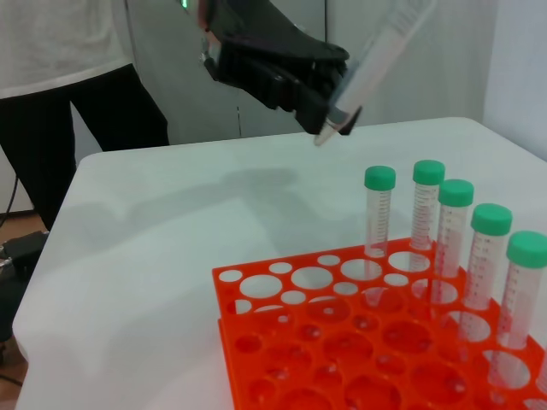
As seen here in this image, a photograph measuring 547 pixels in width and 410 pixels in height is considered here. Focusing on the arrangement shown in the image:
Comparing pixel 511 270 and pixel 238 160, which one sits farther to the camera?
pixel 238 160

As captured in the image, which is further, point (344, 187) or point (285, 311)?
point (344, 187)

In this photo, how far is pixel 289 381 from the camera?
30.8 cm

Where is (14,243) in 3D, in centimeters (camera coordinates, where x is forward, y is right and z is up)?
(168.1, -84.8, -11.9)

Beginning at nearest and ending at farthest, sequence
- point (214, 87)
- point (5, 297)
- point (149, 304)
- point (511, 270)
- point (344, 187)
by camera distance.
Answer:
point (511, 270)
point (149, 304)
point (344, 187)
point (5, 297)
point (214, 87)

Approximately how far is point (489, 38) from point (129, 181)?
0.698 m

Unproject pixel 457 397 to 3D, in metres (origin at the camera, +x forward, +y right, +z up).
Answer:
(0.304, 0.104, -0.111)

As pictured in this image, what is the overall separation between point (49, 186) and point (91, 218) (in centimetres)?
76.1

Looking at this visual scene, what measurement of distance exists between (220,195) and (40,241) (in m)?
1.272

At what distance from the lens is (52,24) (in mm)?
1083

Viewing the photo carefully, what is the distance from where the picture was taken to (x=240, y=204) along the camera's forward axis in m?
0.618

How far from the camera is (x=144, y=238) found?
55.0cm

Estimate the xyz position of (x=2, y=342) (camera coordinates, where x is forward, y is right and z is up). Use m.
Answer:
(1.452, -0.769, -0.379)

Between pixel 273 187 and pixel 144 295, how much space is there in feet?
0.817

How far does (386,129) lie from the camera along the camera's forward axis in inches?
33.41

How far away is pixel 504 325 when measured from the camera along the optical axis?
0.311 metres

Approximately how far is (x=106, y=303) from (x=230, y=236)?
0.490ft

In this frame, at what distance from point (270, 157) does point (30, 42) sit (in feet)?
2.154

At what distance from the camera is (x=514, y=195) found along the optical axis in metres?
0.626

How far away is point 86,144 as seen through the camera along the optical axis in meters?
1.783

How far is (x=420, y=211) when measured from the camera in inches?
15.55

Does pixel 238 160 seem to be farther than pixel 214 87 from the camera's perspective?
No

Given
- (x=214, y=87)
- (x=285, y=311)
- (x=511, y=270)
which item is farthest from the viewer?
(x=214, y=87)
